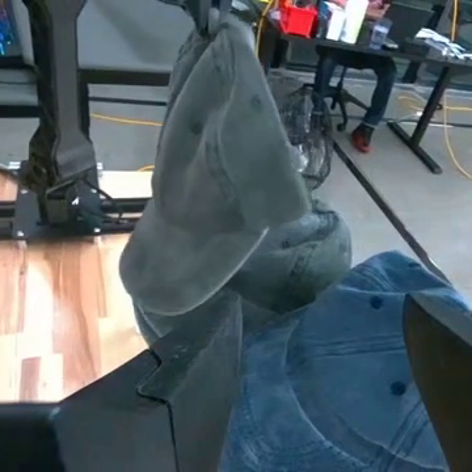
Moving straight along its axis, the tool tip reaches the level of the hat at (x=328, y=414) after 137 mm.
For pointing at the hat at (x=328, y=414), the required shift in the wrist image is down.
